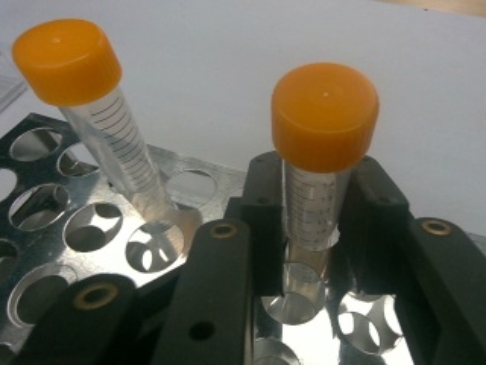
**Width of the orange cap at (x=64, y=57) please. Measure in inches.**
Around 0.8 inches, I'd say.

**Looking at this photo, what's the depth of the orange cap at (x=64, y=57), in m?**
About 0.074 meters.

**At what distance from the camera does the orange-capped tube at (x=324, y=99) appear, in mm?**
56 millimeters from the camera.

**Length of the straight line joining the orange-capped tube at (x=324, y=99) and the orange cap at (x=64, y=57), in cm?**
Roughly 6.1 centimeters in a straight line.

